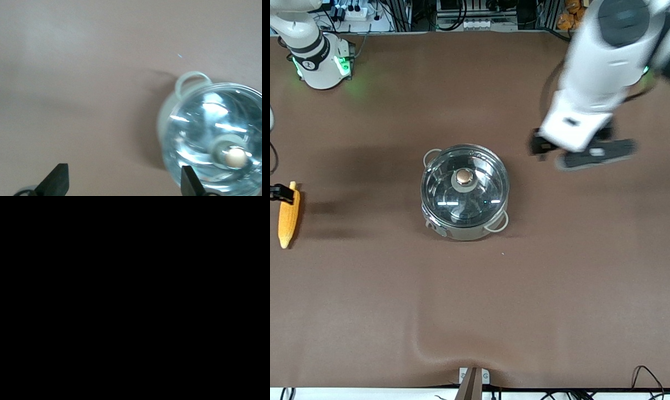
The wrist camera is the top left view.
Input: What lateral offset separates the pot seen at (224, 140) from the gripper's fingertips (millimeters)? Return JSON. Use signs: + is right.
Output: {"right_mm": 170}
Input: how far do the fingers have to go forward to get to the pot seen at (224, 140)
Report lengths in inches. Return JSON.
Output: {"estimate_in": 7.3}
